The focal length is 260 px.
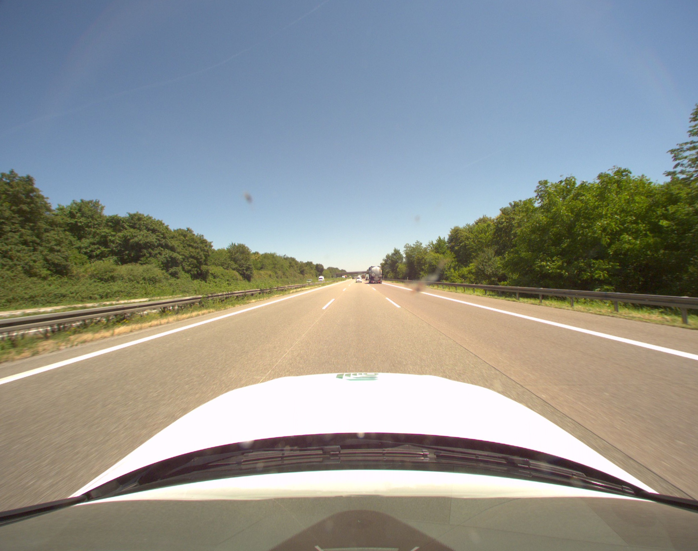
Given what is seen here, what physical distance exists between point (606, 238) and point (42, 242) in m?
51.6

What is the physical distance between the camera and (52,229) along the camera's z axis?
104ft

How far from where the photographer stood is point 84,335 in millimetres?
6961

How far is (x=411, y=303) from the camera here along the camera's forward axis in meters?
14.4

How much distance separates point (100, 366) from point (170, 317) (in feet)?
21.4

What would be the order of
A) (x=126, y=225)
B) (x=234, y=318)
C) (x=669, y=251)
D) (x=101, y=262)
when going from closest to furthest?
(x=234, y=318)
(x=669, y=251)
(x=101, y=262)
(x=126, y=225)

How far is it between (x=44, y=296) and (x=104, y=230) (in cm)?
1697

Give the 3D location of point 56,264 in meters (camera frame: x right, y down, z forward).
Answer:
(-32.67, -0.99, 28.74)

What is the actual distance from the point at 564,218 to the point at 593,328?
11.8 m

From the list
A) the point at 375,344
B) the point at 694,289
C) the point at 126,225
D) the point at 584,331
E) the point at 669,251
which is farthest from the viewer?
the point at 126,225

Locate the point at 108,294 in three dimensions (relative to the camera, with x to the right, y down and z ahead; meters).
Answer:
(-28.62, 2.38, 30.46)

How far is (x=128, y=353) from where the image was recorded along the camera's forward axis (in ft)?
18.0

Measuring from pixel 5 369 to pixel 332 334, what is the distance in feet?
20.0

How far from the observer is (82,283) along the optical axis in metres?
30.3

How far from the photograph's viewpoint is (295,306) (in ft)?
46.3

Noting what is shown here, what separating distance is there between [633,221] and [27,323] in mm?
26312

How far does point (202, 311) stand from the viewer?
12595 mm

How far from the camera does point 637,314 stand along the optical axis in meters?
9.17

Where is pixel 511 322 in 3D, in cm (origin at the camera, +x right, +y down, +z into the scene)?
(499, 150, 825)

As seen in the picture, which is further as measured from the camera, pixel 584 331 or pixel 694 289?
pixel 694 289

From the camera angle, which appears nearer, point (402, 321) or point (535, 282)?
point (402, 321)

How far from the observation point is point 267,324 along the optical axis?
8.55m

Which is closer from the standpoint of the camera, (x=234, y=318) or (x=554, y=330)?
(x=554, y=330)
